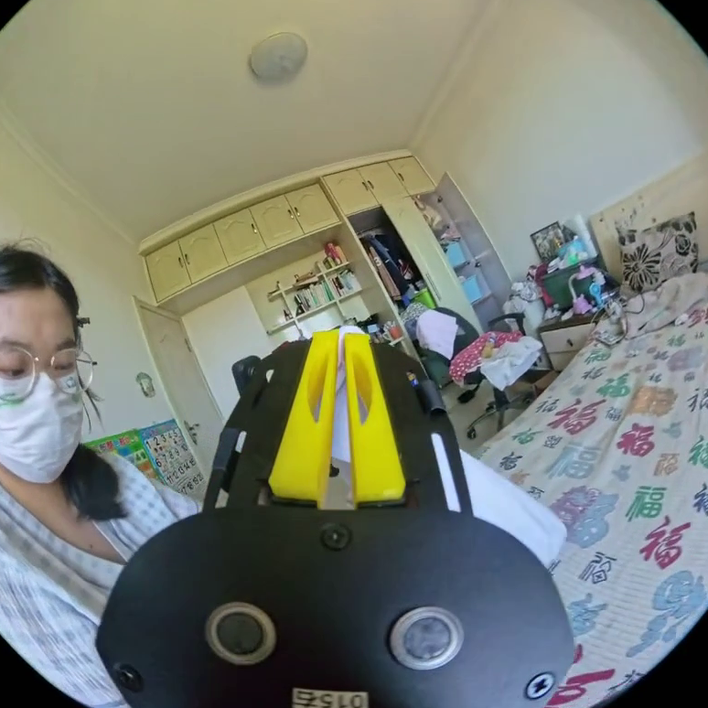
Seen from the camera, of pixel 438,154 and pixel 150,247 the further one is pixel 438,154.
Comparing pixel 567,373 with pixel 315,201, the object at greater depth is pixel 315,201.
The difference in camera distance, pixel 184,248 minus pixel 465,347, is 0.37 m.
The estimated depth of pixel 381,177 from the camera is 2.62 m.
